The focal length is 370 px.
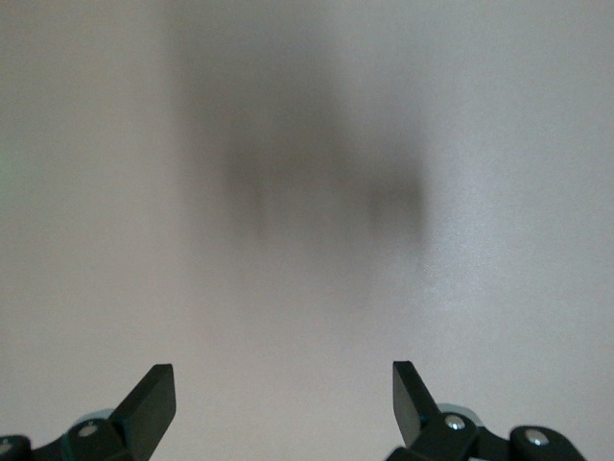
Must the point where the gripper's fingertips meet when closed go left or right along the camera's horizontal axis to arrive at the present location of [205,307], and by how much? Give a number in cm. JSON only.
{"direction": "left", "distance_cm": 8.7}

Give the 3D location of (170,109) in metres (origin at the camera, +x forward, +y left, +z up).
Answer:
(0.332, 0.125, 0.110)

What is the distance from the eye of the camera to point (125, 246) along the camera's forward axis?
364mm

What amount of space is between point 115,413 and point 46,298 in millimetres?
360

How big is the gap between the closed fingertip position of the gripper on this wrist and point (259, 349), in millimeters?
190

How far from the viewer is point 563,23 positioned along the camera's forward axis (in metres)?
0.255

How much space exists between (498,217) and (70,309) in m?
0.423

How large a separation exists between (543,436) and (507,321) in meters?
0.217

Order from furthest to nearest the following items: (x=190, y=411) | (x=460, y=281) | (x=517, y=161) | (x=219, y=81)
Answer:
(x=190, y=411) → (x=219, y=81) → (x=460, y=281) → (x=517, y=161)

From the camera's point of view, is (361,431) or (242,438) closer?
(361,431)

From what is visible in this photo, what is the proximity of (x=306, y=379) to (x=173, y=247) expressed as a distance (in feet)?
0.573

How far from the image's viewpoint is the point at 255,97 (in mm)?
312

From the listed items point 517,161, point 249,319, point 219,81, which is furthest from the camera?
point 249,319

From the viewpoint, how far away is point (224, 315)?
1.140ft

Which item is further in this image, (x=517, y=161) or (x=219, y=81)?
(x=219, y=81)

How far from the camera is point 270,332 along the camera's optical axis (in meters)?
0.339

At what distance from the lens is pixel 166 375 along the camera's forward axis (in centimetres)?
13.9

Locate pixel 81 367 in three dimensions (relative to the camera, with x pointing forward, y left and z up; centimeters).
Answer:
(39.8, 24.7, -14.6)

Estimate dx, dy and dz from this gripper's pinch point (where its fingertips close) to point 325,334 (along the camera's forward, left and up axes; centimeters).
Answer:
(16.2, -2.5, -3.0)

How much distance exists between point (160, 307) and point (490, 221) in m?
0.307

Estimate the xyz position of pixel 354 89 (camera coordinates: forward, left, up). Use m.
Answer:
(0.293, -0.036, 0.112)

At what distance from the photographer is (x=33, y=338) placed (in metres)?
0.409

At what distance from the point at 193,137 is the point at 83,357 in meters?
0.267

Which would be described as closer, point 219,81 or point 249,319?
point 219,81

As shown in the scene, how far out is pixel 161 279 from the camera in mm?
359

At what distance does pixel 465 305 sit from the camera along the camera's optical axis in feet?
0.966

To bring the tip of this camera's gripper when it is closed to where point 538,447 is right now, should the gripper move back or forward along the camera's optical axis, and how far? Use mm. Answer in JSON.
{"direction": "back", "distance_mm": 72}
